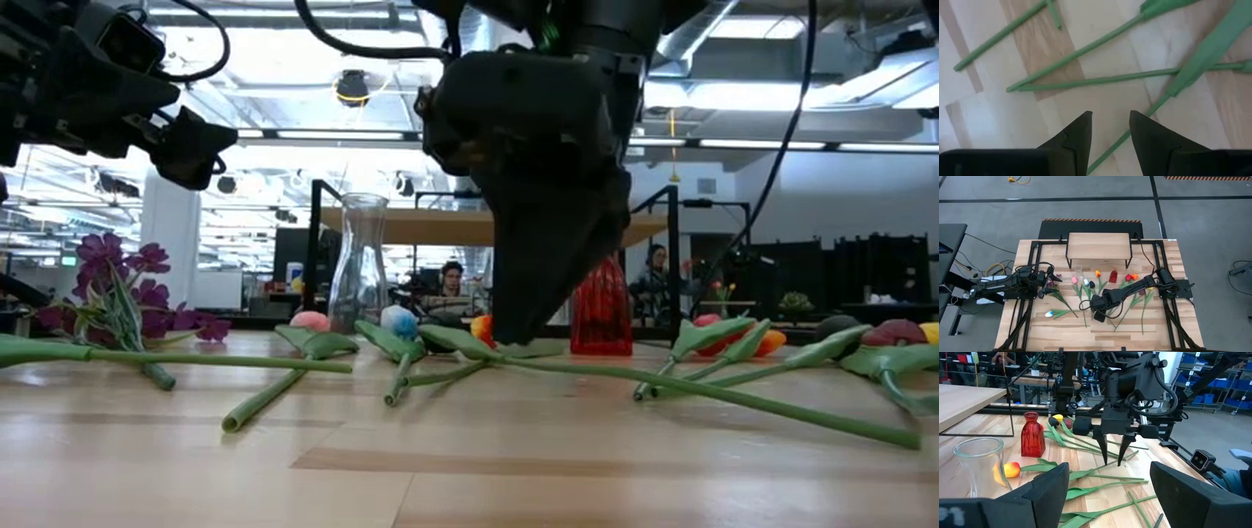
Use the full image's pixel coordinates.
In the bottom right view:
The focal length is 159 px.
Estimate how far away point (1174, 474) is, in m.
0.082
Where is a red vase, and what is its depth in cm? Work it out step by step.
Position in the image: (1032, 435)
Opposite edges: (1033, 411), (1033, 457)
Apparent size = 457 - 411 = 46 px
Real size ≈ 11.9 cm
Distance from the camera = focal length · real size / apparent size = 159 · 11.9 / 46 = 41.1 cm
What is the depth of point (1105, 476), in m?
0.381
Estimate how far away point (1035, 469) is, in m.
0.368
